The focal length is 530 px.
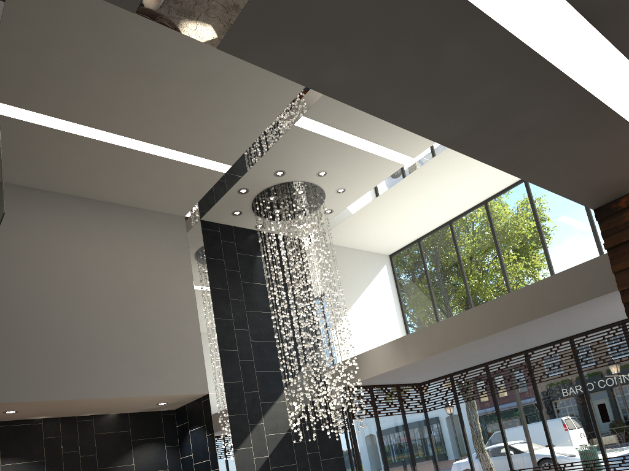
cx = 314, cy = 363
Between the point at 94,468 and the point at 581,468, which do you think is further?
the point at 581,468

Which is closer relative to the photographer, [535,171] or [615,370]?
[535,171]

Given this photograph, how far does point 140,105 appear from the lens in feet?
21.1

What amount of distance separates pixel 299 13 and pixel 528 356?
9.09 m

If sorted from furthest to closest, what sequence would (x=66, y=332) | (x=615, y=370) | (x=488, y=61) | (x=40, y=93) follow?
(x=615, y=370)
(x=66, y=332)
(x=40, y=93)
(x=488, y=61)

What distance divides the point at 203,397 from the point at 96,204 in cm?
341

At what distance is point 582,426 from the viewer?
916 centimetres

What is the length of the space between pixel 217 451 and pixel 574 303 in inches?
219

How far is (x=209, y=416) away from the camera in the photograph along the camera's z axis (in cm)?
850

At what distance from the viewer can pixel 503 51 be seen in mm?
2181

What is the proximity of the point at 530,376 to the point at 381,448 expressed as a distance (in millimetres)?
3141

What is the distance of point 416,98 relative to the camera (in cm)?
237

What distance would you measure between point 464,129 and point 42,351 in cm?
634

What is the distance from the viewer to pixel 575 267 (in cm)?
696

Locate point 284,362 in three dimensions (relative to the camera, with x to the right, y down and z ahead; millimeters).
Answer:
(-514, 4, 8946)

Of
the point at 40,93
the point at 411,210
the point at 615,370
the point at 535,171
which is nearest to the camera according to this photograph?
the point at 535,171

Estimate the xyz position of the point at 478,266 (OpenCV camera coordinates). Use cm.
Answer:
(332, -194, 1070)

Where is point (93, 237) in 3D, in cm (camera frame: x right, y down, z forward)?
(-334, -189, 799)

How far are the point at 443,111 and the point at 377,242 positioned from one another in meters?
9.31

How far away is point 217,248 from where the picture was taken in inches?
370

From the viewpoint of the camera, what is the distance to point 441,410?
37.4ft

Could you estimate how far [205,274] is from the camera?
9.09m

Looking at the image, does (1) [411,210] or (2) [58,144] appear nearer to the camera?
(2) [58,144]
